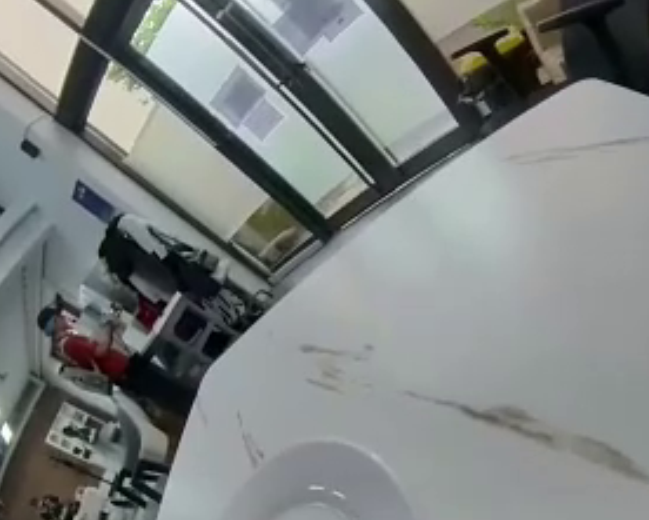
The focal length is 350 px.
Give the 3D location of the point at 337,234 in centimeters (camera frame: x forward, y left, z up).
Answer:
(337.5, -11.3, 23.5)

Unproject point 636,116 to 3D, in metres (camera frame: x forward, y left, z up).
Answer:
(0.213, -0.220, 0.130)

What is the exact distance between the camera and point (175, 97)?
9.695ft

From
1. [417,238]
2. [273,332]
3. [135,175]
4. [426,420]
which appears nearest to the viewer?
[426,420]

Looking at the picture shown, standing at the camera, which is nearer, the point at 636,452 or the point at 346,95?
the point at 636,452

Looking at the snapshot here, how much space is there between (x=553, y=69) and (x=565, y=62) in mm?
391

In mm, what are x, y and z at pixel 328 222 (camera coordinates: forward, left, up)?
(3376, -28, 339)

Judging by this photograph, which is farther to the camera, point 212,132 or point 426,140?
point 212,132

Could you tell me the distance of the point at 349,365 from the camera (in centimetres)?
27.0

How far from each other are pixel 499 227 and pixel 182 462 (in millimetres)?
502

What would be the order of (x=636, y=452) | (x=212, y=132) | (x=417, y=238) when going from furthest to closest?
(x=212, y=132), (x=417, y=238), (x=636, y=452)

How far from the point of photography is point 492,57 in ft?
4.015

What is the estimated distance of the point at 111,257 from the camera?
10.875ft

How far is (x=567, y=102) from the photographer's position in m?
0.304

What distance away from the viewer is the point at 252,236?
3.763 meters

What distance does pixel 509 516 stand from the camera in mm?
99

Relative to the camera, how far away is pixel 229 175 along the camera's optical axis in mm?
3358

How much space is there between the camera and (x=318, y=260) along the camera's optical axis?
10.755 ft

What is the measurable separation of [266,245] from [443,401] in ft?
12.105

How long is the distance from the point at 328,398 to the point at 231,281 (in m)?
3.522

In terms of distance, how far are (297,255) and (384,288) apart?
341.1 centimetres

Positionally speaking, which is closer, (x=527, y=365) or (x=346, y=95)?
(x=527, y=365)

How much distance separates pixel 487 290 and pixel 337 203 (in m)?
3.078
